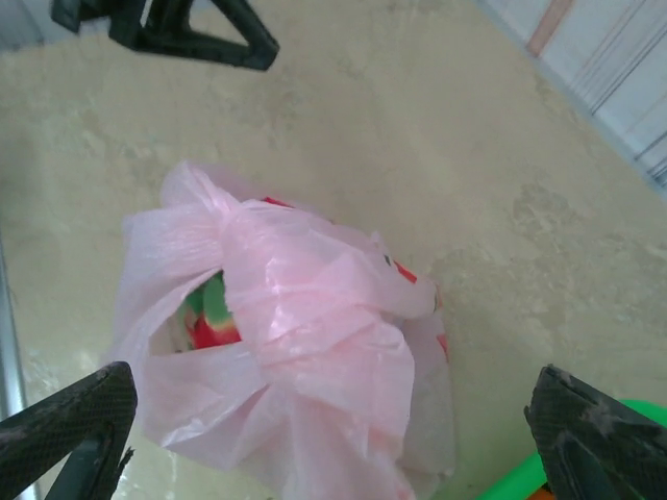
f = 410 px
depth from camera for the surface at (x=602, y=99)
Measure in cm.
Around 56.4 centimetres.
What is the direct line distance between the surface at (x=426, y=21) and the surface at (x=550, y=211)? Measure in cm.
Around 35.7 centimetres.
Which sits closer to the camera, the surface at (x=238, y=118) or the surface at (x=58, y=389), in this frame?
The surface at (x=58, y=389).
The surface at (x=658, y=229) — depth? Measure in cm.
Around 47.8 centimetres.
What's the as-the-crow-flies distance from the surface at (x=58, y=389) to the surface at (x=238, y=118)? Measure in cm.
Around 34.5 centimetres.
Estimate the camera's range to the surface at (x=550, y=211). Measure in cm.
Around 47.8 centimetres.
